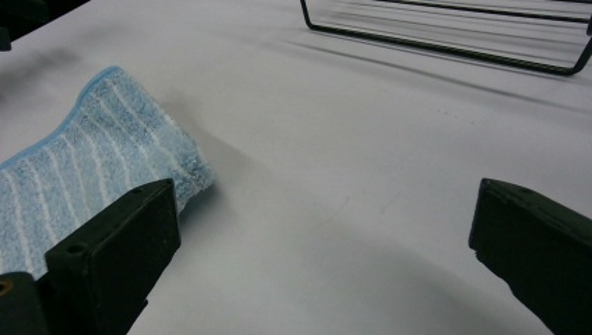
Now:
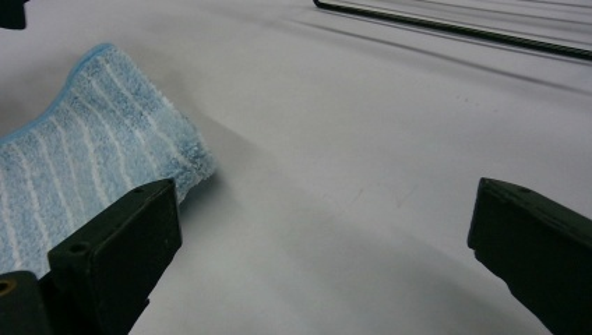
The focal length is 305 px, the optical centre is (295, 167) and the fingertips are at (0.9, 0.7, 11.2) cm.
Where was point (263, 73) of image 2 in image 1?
[259, 91]
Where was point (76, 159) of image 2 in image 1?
[84, 173]
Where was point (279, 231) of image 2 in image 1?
[273, 237]
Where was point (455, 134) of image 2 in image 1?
[436, 145]
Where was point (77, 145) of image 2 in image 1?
[86, 161]
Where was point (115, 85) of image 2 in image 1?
[121, 105]
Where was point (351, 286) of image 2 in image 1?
[340, 287]
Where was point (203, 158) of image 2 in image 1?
[201, 170]
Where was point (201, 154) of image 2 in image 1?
[200, 166]
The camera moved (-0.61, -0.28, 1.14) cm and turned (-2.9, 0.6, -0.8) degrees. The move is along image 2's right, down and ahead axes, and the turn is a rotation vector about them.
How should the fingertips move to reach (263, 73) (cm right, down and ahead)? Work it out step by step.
Same point in image 1: (259, 91)
Lens distortion: small
Without the rotation = (259, 91) rotated by (2.9, -0.6, 0.8) degrees = (256, 74)
Parallax in x = 256 − 263 = -7 px, too small to triangulate
Depth ≈ 22.1 cm
Right of the camera = (x − centre x) × depth ÷ focal length = (263 − 295) × 22.1 ÷ 305 = -2.3 cm
Down from the camera = (y − centre y) × depth ÷ focal length = (73 − 167) × 22.1 ÷ 305 = -6.8 cm
From the fingertips = (right, down, depth) − fingertips = (-2.3, -6.8, 22.1) − (0.9, 0.7, 11.2) = (-3.2, -7.5, 10.9) cm
Would the fingertips close on that exact spot? no
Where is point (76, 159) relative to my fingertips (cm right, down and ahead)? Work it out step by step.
Same point in image 1: (84, 173)
Lens distortion: small
Without the rotation = (84, 173) rotated by (2.9, -0.6, 0.8) degrees = (79, 155)
Parallax in y = 155 − 159 = -4 px, too small to triangulate
Depth ≈ 19.5 cm
Right of the camera ≈ -14.2 cm
Down from the camera ≈ -0.5 cm
From the fingertips = (right, down, depth) − fingertips = (-14.2, -0.5, 19.5) − (0.9, 0.7, 11.2) = (-15.1, -1.2, 8.3) cm
Would the fingertips close on that exact spot? no
